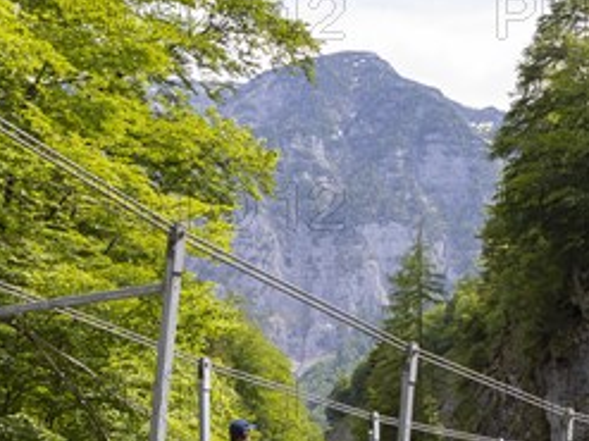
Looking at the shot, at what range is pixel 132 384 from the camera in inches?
410

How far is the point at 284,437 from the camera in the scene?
61.0m

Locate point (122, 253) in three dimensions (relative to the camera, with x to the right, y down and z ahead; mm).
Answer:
(-2011, 395, 11835)

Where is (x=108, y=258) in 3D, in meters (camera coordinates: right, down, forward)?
(-2.06, 0.43, 11.18)

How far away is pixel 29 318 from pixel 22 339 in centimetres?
36

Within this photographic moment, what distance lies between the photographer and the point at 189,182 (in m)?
13.4

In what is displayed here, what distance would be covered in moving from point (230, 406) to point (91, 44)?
14.7 ft

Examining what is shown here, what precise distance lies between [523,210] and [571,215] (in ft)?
5.83

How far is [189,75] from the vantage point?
14.5 meters

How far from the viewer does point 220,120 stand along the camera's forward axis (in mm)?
13393

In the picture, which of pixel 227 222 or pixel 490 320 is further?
pixel 490 320

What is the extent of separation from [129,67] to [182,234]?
20.8 feet

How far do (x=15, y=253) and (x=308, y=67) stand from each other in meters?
6.57

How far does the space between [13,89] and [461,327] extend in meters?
36.8

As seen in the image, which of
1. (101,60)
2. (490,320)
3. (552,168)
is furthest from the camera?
(490,320)

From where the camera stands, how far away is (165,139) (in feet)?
40.6

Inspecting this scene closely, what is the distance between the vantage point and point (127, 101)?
461 inches

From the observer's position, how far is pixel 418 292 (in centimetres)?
5324

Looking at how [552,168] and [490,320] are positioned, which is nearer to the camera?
[552,168]

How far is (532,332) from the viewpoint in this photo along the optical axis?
101 ft

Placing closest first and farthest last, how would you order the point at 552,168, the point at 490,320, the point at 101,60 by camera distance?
the point at 101,60 < the point at 552,168 < the point at 490,320

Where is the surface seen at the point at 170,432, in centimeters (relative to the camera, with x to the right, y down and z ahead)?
(-127, 216, 1016)
